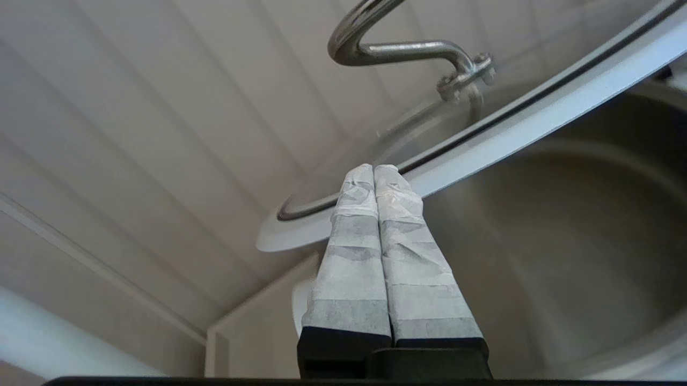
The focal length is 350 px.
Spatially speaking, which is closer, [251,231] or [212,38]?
[212,38]

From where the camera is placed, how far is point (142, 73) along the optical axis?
356 mm

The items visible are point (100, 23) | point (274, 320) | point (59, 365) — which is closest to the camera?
point (59, 365)

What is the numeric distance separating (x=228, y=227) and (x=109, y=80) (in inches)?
8.92

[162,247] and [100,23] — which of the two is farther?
[162,247]

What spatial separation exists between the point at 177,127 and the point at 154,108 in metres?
0.030

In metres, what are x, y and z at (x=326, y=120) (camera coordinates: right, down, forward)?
(-0.024, -0.101, 0.459)

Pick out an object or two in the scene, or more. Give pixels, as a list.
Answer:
- lid [515,120]

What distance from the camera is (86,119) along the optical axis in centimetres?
36.2

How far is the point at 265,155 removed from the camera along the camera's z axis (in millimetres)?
455

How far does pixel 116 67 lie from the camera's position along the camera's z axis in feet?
1.141

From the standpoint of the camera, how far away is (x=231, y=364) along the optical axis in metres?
0.451

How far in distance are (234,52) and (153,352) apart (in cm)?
39.7

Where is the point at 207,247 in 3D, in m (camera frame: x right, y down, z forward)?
(-0.194, 0.072, 0.494)

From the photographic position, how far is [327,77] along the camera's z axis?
42.1 cm

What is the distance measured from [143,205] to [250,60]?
22.2 cm

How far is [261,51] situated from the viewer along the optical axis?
0.379 meters

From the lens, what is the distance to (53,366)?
0.218 metres
